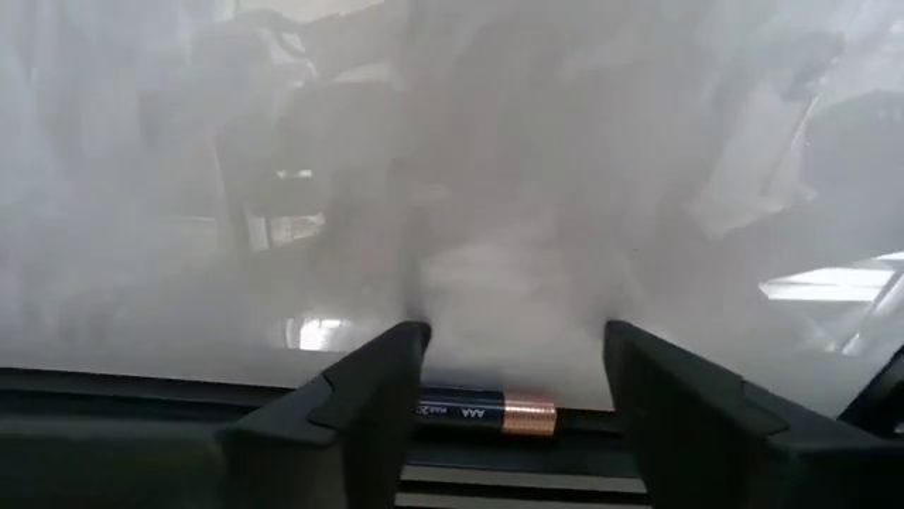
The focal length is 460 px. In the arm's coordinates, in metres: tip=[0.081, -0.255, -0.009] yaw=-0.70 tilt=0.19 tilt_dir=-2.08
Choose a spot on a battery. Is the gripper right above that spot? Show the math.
Battery: pixel (486, 412)
Where the gripper would land: (497, 332)
Offset right in the picture ≈ -0.004 m
Offset up in the picture ≈ -0.019 m
Picture right, in the arm's axes = (cos(yaw), sin(yaw)) = (cos(-0.70), sin(-0.70)) = (0.765, -0.644)
Picture up, in the arm's axes = (-sin(yaw), cos(yaw)) = (0.644, 0.765)
Move = offset right × picture right + offset up × picture up = -0.004 × (0.765, -0.644) + (-0.019) × (0.644, 0.765) = (-0.015, -0.012) m
Goal = tip + move = (0.081, -0.255) + (-0.015, -0.012) = (0.066, -0.267) m
Distance to move = √((-0.015)² + (-0.012)²) = 0.019 m
Lined up (within 0.02 m)? 0.019 < 0.02, so yes
